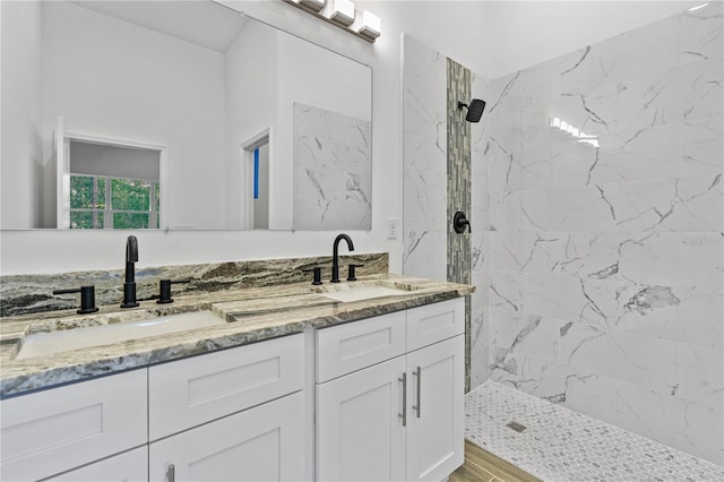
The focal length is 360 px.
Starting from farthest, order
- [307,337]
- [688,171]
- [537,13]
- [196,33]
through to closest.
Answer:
1. [537,13]
2. [688,171]
3. [196,33]
4. [307,337]

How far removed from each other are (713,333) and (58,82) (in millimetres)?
2914

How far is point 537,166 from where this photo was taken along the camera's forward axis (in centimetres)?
241

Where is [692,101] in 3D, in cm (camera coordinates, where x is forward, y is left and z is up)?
(180, -166, 70)

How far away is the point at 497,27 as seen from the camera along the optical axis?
2643 millimetres

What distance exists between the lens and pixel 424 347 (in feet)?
4.68

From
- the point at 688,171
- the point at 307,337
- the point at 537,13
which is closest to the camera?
the point at 307,337

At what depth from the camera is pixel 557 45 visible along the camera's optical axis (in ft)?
7.61

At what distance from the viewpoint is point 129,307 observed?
1.12 m

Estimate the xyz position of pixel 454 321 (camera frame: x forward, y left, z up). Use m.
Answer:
(1.57, -0.40, -0.35)

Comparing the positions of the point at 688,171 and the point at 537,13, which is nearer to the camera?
the point at 688,171

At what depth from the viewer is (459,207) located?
7.93ft

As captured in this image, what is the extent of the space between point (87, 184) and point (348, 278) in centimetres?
108

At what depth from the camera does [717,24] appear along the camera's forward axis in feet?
5.67

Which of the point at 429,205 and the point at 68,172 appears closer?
the point at 68,172

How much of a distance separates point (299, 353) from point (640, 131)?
215cm

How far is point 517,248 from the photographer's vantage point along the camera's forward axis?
2.54m

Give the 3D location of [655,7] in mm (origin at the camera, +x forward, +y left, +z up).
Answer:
(1903, -1560, 1241)

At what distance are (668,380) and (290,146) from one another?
89.8 inches

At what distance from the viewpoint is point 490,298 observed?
2686 mm

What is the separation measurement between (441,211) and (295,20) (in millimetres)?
1321

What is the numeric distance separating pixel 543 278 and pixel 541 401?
810 mm

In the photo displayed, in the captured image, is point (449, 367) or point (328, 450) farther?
point (449, 367)
